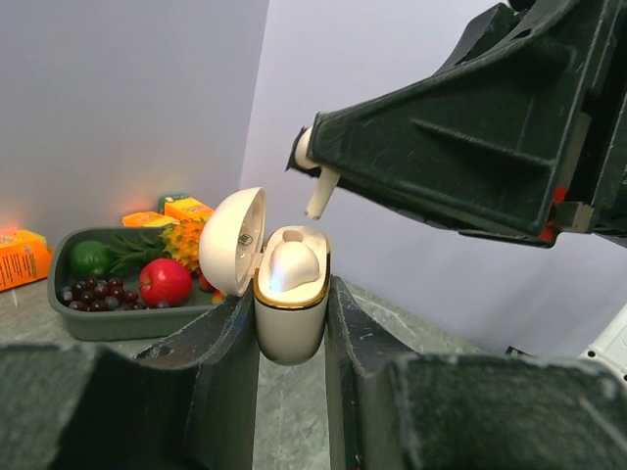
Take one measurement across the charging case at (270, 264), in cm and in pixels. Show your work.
True size ≈ 4.9 cm
Edges: (223, 201), (322, 332)
Apparent size = √((322 − 223)² + (332 − 201)²) = 164 px
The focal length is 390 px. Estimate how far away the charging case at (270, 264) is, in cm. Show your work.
Distance from the camera = focal length × true size ÷ apparent size = 390 × 4.9 ÷ 164 = 11.7 cm
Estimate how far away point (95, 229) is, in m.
0.663
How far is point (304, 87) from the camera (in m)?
0.826
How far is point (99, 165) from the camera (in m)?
0.697
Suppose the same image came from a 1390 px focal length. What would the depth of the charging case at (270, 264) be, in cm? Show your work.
Distance from the camera = focal length × true size ÷ apparent size = 1390 × 4.9 ÷ 164 = 41.5 cm
